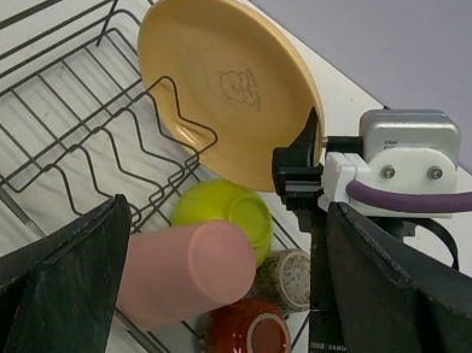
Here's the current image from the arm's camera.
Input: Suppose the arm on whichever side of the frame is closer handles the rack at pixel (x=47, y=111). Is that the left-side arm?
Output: Yes.
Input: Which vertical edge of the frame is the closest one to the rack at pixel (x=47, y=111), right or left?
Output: Left.
